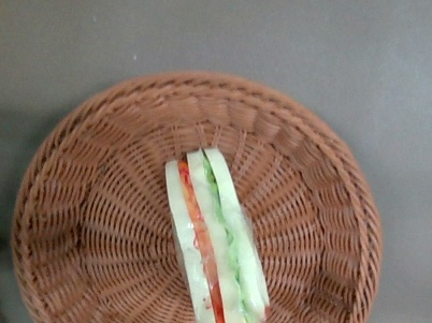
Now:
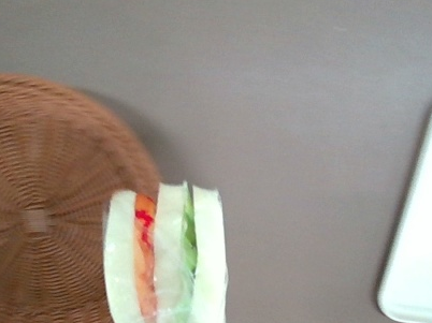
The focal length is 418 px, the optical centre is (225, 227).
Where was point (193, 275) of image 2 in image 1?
moved
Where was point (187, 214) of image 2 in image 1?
moved
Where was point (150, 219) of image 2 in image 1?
moved
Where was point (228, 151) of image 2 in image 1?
out of view
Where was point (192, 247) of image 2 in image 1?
moved
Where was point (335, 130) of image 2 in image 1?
out of view
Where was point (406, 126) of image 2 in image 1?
out of view
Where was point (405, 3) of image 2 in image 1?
out of view
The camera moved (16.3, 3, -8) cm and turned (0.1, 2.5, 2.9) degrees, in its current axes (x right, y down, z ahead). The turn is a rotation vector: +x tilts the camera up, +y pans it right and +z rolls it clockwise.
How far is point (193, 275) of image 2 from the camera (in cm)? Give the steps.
Match in image 1: it moved, so can't triangulate
Depth: about 16.0 cm
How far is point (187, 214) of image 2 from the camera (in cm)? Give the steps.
Match in image 1: it moved, so can't triangulate
Depth: about 17.4 cm
